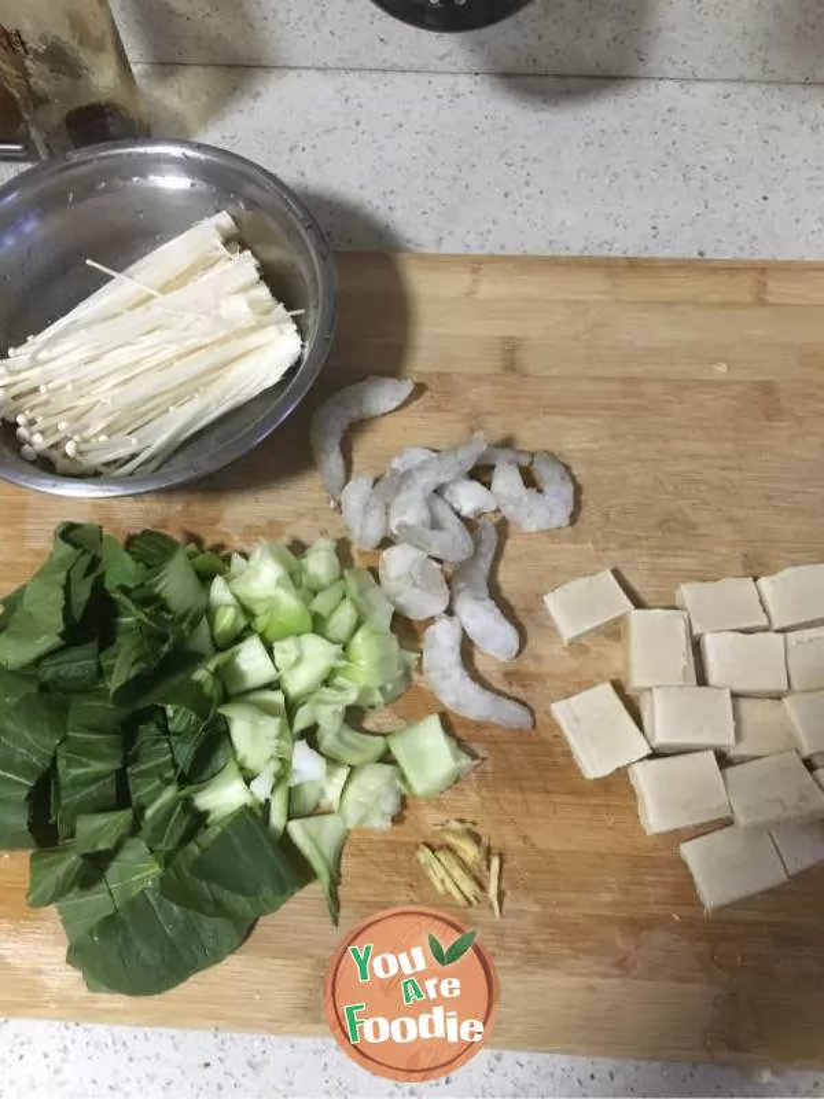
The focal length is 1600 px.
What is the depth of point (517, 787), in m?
0.694
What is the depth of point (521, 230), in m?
0.806
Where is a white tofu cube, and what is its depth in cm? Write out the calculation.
Position in the image: (732, 866)
Edges: (690, 868), (780, 862)
Span in the image = sqrt((780 - 690)^2 + (868 - 862)^2) = 90 px
Actual span ≈ 3.8 cm
Depth = focal length * actual span / span in the image = 1600 * 3.8 / 90 = 67.6 cm
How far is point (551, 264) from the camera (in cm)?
78.7
